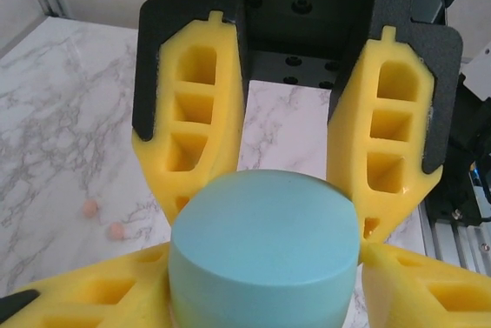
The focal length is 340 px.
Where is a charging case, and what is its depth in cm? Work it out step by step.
Position in the image: (265, 234)
Edge pixels: (169, 267), (356, 267)
Apparent span = 356 - 169 = 187 px
Real span ≈ 3.6 cm
Distance = focal length · real span / apparent span = 340 · 3.6 / 187 = 6.5 cm
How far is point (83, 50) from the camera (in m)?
0.62
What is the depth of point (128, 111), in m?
0.53
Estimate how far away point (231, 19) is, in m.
0.09
